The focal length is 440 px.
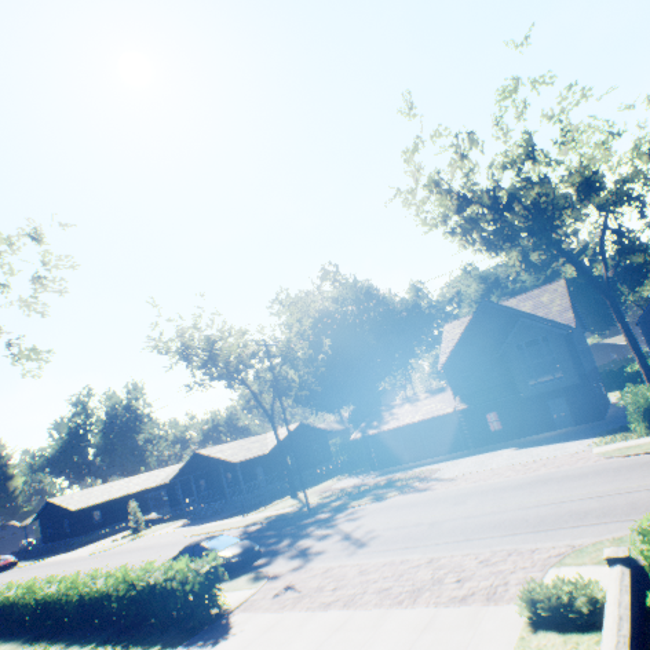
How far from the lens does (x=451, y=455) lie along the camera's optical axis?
35.5m

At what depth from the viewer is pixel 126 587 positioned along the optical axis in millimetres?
16331

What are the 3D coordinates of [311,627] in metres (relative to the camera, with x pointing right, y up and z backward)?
(-0.31, -7.98, -11.26)

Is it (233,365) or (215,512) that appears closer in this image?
(233,365)

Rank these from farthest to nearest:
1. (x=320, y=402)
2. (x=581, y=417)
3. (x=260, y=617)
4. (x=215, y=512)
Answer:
(x=320, y=402) > (x=215, y=512) > (x=581, y=417) > (x=260, y=617)

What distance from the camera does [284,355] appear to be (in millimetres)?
42613

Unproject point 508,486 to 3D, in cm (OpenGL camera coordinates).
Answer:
(846, -746, -1925)

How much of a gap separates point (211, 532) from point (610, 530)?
2933 centimetres

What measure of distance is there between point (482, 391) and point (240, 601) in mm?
25329

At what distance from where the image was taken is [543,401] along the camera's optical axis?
105 feet

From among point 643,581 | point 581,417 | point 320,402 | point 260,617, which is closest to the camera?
point 643,581

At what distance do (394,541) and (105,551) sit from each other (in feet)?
121

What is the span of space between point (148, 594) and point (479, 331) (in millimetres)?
28605

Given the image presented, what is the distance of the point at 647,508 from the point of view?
11.9 meters

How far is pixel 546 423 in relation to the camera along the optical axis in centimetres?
3183

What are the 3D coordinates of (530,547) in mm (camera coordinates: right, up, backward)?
(5867, -6340, -11804)

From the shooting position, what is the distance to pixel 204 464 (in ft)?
154

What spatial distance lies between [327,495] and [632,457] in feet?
74.4

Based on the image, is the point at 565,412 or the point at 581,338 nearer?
the point at 565,412

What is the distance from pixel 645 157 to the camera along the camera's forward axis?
24.8 m

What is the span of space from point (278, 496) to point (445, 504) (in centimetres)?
2384

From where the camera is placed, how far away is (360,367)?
67.9m

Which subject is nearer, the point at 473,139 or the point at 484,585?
the point at 484,585
